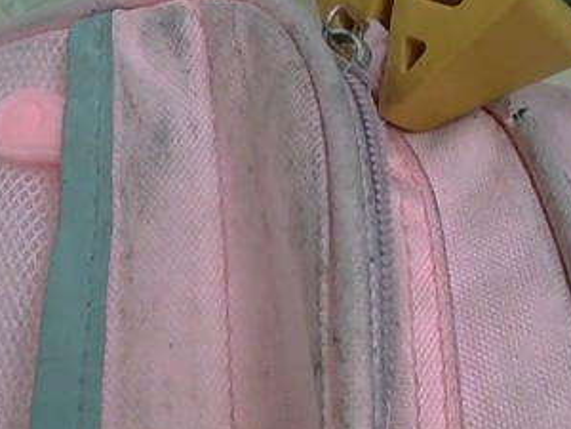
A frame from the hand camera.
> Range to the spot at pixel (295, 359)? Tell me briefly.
The spot at pixel (295, 359) sits about 0.100 meters away.
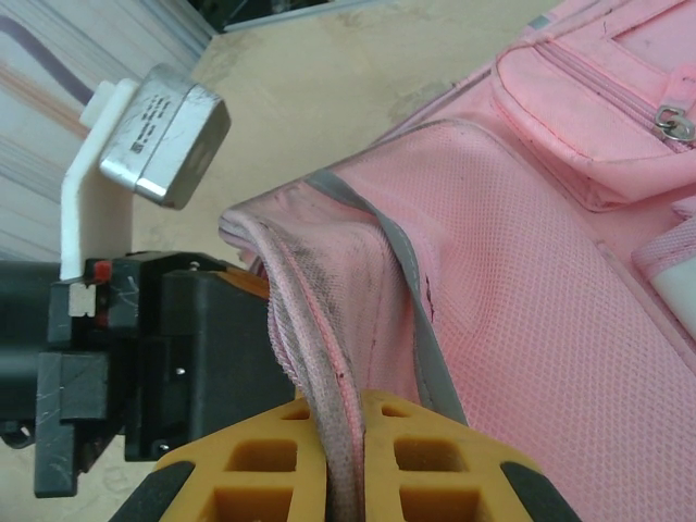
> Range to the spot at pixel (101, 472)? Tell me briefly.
The spot at pixel (101, 472) sits about 0.410 meters away.
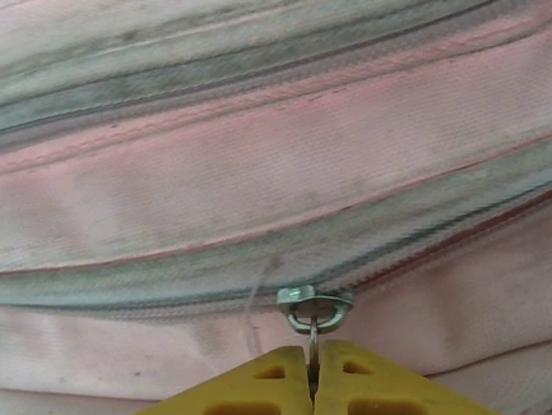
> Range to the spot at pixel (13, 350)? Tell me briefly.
The spot at pixel (13, 350) sits about 0.155 meters away.
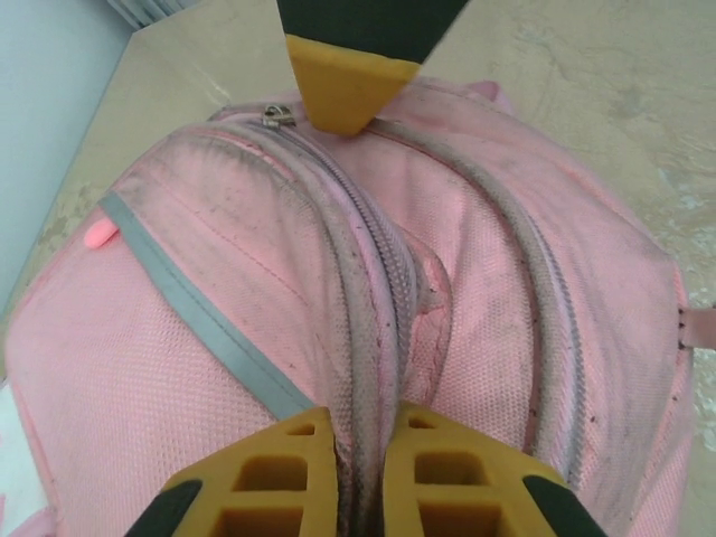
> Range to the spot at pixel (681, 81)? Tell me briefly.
The spot at pixel (681, 81) sits about 0.239 meters away.
